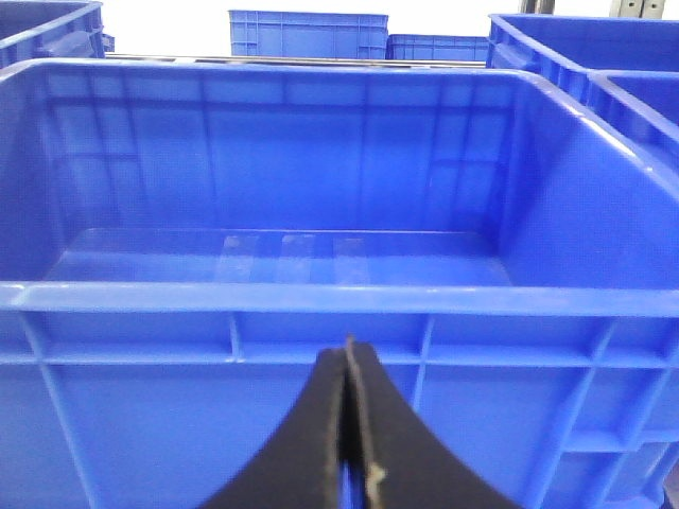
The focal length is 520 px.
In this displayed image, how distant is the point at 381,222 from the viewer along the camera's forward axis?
518 millimetres

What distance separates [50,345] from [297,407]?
0.136 meters

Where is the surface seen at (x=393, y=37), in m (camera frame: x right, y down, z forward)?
(0.153, -0.552, 1.416)

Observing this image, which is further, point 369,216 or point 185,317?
point 369,216

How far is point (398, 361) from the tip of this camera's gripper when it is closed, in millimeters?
79

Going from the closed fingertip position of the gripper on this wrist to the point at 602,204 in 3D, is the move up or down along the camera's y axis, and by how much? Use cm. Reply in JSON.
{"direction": "up", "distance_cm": 5.5}

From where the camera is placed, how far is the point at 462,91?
0.453m

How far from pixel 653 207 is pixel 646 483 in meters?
0.138

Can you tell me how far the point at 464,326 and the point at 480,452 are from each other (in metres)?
0.077

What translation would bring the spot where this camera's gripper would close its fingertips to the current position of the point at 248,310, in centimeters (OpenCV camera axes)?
(-3.2, -0.9, 5.8)

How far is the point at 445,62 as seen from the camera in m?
1.439

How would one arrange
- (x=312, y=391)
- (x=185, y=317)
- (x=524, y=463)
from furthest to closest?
(x=524, y=463), (x=185, y=317), (x=312, y=391)

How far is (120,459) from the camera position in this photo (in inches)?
8.88

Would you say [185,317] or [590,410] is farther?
[590,410]

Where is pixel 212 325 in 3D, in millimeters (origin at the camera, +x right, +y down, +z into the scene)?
(-44, 29, 184)

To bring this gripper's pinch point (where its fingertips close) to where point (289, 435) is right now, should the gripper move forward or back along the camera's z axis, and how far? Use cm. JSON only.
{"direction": "back", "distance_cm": 3.8}

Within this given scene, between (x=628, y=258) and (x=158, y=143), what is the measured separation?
377 mm

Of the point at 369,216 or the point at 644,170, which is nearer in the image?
the point at 644,170

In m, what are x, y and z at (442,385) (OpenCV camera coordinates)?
(0.042, 0.056, 0.204)

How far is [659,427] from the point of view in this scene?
0.744ft

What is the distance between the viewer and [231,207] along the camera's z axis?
503 millimetres

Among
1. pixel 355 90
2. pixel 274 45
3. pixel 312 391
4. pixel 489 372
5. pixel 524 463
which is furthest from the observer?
pixel 274 45

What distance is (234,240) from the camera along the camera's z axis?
0.502 m

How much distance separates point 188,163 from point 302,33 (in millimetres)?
1044

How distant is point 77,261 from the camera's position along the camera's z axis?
1.532ft

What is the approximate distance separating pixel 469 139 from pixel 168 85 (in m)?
0.267

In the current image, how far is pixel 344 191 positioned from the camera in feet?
1.633
